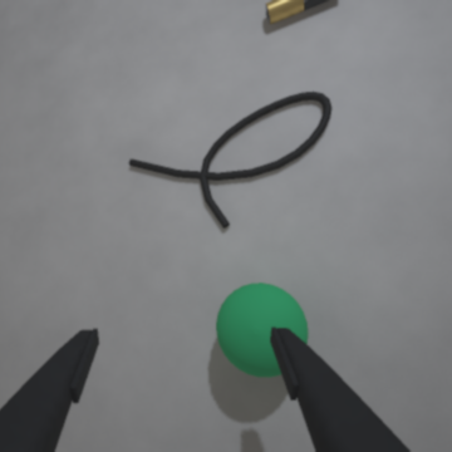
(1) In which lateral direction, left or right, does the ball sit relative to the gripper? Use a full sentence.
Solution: With respect to the fingers, the ball is located on the right.
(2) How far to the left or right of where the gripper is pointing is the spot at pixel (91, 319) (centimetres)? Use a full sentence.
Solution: Taken left-right from the claw, the spot at pixel (91, 319) is located 6.7 cm to the left.
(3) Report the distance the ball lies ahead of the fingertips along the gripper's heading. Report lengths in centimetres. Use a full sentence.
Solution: The along-axis distance from the fingertips to the ball works out to 1.7 cm.
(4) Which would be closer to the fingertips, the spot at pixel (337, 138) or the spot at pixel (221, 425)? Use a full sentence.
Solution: Between the spot at pixel (221, 425) and the spot at pixel (337, 138), the end-of-arm tool is nearest to the spot at pixel (221, 425).
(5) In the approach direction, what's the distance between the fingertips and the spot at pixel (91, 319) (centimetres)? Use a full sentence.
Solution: The fingertips would draw even with the spot at pixel (91, 319) after a forward move of 8.6 cm.
